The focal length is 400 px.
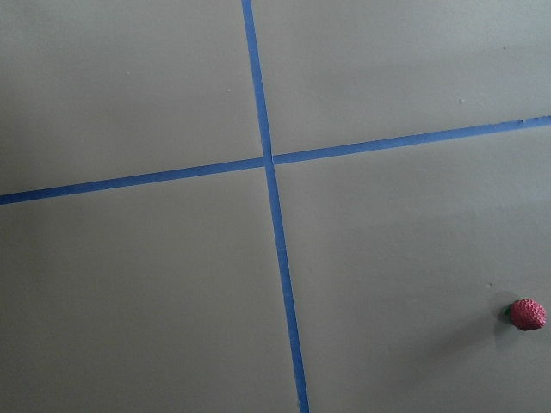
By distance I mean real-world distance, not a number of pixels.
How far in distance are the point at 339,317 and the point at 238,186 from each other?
170mm

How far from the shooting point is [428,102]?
412 millimetres

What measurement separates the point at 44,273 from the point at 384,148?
37.5 cm

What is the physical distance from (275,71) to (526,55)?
0.854ft

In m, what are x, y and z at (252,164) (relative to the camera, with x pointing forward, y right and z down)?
(0.414, -0.024, -0.046)

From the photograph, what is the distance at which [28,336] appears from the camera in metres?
0.41

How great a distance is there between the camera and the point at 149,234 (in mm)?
413

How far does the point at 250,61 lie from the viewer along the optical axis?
416 millimetres

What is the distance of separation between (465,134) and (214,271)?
0.962ft

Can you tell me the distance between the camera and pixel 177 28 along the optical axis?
1.370 feet

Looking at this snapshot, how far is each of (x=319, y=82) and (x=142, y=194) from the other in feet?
0.71

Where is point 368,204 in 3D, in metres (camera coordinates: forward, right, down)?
(0.411, 0.095, -0.005)

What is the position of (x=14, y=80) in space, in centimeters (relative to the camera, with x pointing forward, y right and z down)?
(41.9, -27.6, -13.5)

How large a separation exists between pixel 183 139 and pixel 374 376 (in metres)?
0.31

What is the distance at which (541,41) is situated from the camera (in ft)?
1.35

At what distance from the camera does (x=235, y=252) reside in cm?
41.2

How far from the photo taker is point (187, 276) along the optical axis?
412 millimetres

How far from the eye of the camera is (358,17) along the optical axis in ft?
1.36
